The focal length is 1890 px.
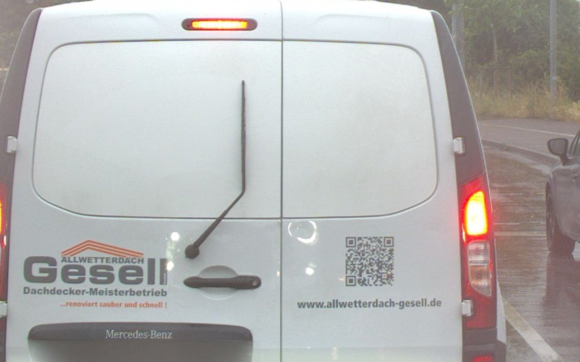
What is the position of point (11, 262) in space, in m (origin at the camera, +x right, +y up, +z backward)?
(-0.85, -0.25, -5.84)

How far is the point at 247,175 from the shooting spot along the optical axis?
577cm

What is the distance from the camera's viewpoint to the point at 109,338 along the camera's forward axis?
19.1 ft

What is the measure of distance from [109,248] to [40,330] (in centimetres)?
33

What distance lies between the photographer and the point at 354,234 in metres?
5.81

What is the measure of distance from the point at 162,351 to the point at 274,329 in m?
0.35

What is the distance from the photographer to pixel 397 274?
580 centimetres

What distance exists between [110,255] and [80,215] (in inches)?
6.1

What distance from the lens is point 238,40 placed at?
6457 millimetres

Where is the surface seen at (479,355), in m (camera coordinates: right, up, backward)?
(0.58, -0.53, -5.81)

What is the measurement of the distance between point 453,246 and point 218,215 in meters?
0.73

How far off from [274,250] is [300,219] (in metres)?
0.12

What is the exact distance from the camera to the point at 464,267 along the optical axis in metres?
5.85

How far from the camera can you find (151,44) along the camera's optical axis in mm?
5838

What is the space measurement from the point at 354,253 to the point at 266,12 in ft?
2.61

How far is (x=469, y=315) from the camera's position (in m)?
5.81

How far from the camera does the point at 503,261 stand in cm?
592

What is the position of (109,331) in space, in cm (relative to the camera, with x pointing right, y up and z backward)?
(-55, -46, -581)
